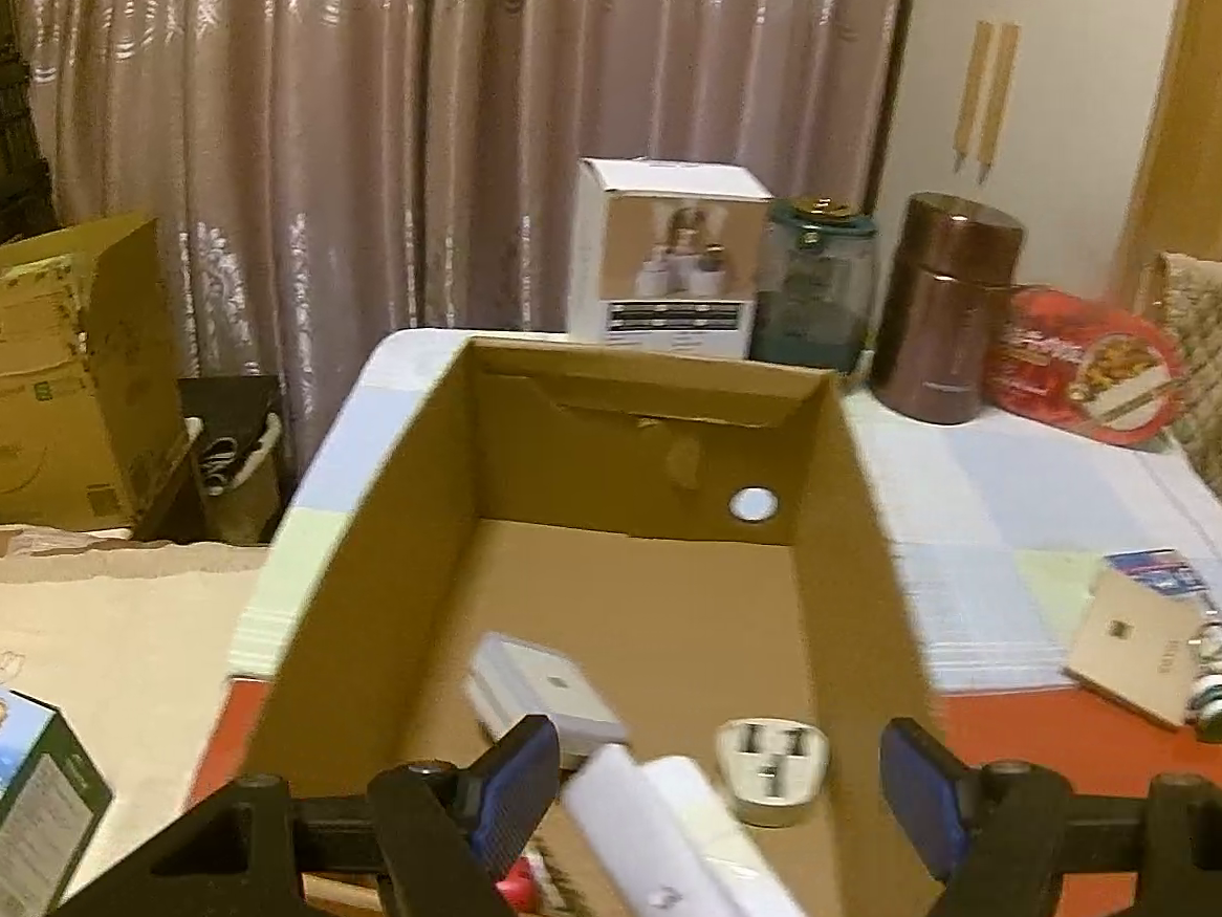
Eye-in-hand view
To put the cardboard box at pixel [855, 547] at the image centre by sliding the object itself, should it move right or left? left
Swinging the camera left or right would put the cardboard box at pixel [855, 547] farther from the centre of view. Which is it? left
